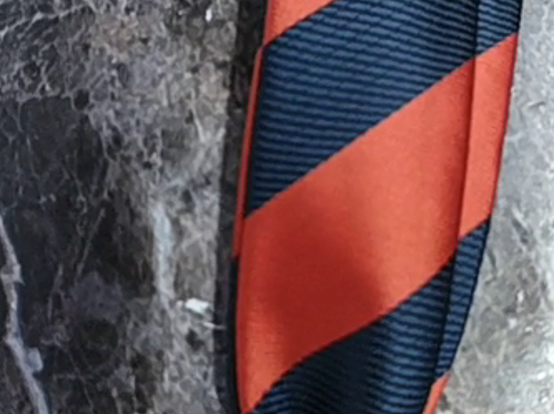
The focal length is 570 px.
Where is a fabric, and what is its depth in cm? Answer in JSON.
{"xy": [388, 55], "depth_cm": 8.3}
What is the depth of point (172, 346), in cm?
9.7
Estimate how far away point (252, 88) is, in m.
0.09
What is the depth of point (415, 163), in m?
0.08
